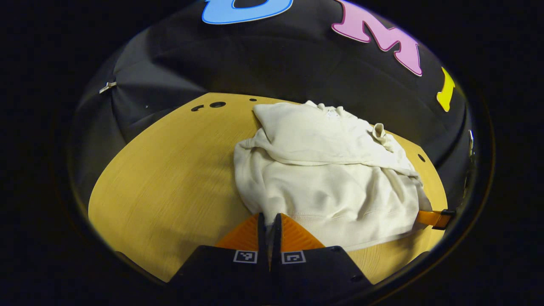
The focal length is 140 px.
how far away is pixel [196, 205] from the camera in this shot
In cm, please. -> About 15.1 cm.
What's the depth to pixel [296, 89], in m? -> About 0.410 m.
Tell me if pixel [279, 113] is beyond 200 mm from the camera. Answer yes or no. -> Yes.
